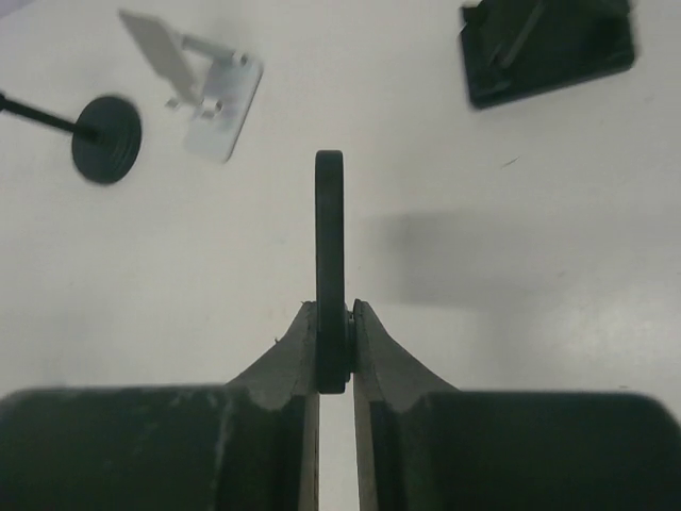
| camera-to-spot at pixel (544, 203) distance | 30.5 centimeters |
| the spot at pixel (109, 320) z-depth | 48.8 centimeters |
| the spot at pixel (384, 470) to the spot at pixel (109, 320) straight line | 51.6 centimeters |
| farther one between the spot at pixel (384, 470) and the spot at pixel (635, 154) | The spot at pixel (635, 154) |
